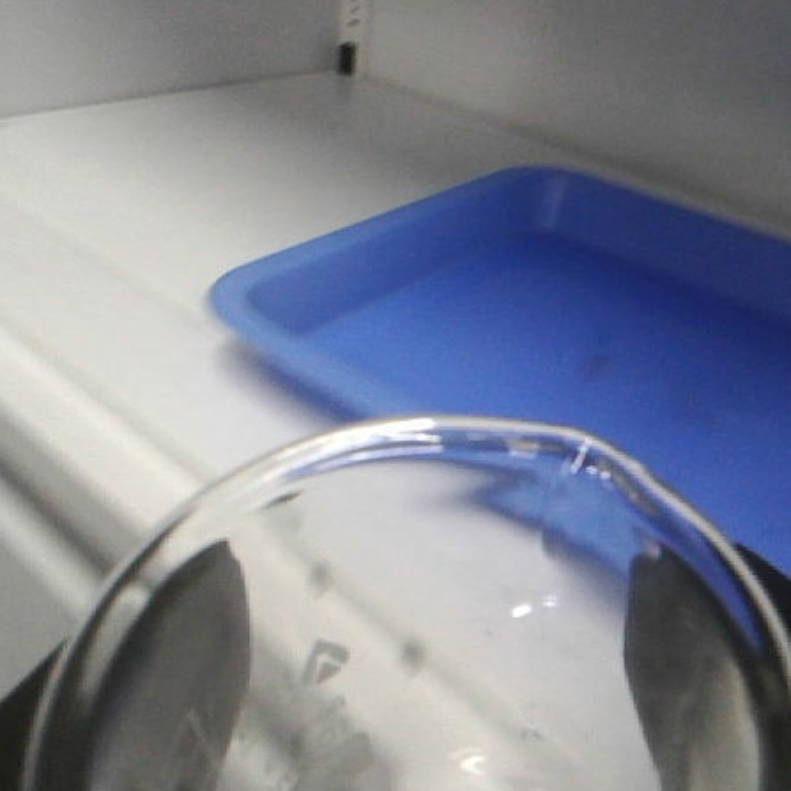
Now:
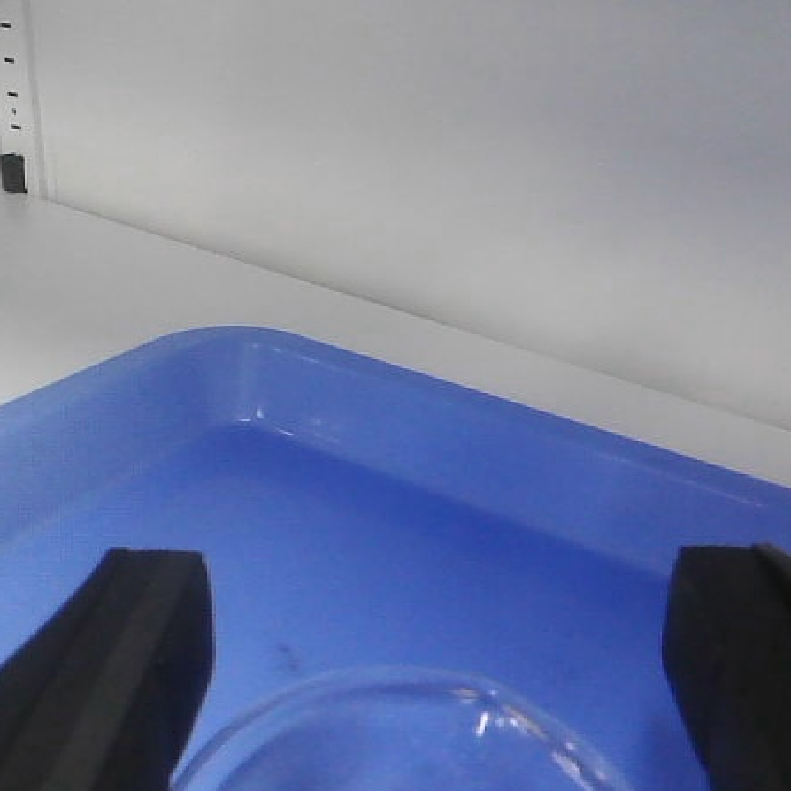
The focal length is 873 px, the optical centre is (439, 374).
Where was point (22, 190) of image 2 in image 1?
[350, 73]
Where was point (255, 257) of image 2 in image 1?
[526, 135]
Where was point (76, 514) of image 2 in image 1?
[460, 263]
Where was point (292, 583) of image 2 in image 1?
[590, 312]
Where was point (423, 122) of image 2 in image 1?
[678, 37]
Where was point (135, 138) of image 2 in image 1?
[445, 38]
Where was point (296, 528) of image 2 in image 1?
[587, 288]
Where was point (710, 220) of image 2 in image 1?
out of view
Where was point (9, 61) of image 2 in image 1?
out of view
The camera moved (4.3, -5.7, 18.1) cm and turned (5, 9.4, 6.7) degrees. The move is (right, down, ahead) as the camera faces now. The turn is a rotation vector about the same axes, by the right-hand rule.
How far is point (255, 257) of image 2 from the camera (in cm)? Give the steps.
Same point in image 1: (526, 135)
Lens distortion: small
Corrected for the turn = (526, 135) rotated by (-5, -9.4, -6.7) degrees = (359, 215)
Disparity in x = 359 - 255 = 104 px
Pixels from centre = 359 - 439 = -80 px
Depth = (focal length × move right - pixels from centre × move ahead) / disparity = (873 × 4.3 - (-80) × 18.1) / 104 = (3753.9 - (-1448)) / 104 = 5201.9 / 104 = 50.0 cm
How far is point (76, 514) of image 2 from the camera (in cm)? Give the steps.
Same point in image 1: (460, 263)
Lens distortion: small
Corrected for the turn = (460, 263) rotated by (-5, -9.4, -6.7) degrees = (308, 346)
Disparity in x = 308 - 76 = 232 px
Pixels from centre = 308 - 439 = -131 px
Depth = (focal length × move right - pixels from centre × move ahead) / disparity = (873 × 4.3 - (-131) × 18.1) / 232 = (3753.9 - (-2371.1)) / 232 = 6125 / 232 = 26.4 cm
